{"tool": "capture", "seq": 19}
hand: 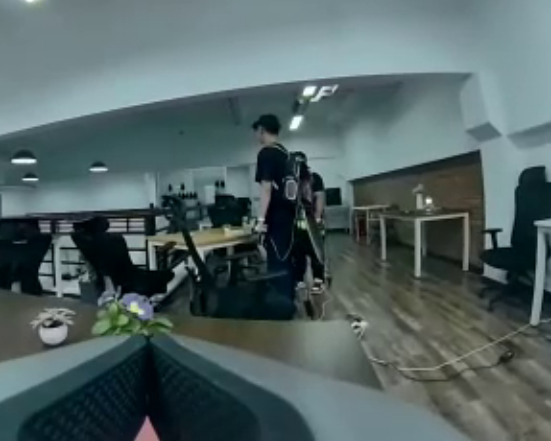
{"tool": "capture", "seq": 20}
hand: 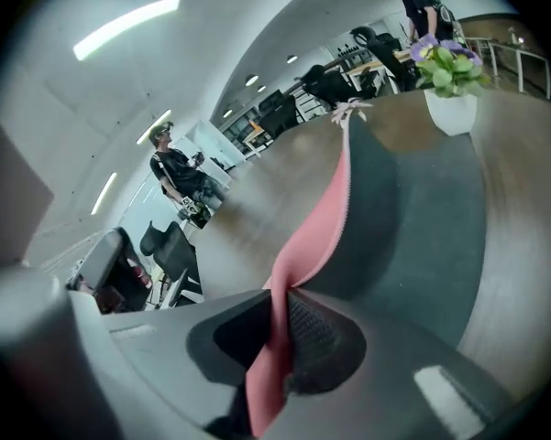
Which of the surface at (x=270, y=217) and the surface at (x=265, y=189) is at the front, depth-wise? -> surface at (x=270, y=217)
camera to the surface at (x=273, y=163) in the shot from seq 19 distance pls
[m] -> 2.2
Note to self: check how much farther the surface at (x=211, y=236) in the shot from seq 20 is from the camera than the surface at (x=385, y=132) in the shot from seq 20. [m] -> 0.3
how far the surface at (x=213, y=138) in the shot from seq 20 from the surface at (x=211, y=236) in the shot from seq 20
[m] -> 5.8
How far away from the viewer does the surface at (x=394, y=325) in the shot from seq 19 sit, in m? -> 2.5
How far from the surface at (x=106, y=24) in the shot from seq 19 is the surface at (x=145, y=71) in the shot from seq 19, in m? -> 0.8
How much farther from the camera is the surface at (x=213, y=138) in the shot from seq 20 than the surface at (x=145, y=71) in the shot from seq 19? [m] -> 2.2
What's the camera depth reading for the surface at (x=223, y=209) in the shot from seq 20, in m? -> 0.6
